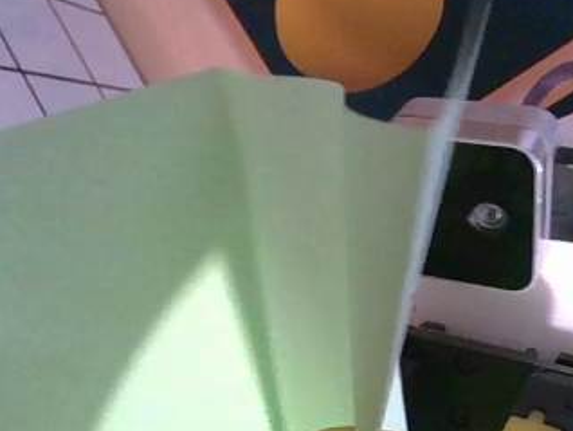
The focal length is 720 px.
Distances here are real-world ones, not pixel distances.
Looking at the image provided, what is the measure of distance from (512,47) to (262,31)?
26.6cm

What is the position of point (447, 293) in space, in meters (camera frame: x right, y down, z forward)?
(0.046, 0.022, 0.200)

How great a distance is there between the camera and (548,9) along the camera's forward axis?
0.68m

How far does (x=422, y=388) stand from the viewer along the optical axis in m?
0.19

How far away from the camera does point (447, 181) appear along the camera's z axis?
0.17 metres

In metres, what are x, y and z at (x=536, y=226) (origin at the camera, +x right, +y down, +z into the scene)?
(0.061, 0.003, 0.170)

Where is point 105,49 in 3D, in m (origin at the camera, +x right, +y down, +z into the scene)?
(-0.179, -0.165, 0.724)

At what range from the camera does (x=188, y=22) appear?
0.80 meters

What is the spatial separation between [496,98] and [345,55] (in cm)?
16.4

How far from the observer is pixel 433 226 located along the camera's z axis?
0.18 metres

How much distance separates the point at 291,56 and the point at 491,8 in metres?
0.21

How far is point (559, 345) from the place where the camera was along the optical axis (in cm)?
19.4

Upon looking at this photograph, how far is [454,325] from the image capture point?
0.20m

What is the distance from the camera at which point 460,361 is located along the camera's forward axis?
18.6cm

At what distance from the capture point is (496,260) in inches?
7.11
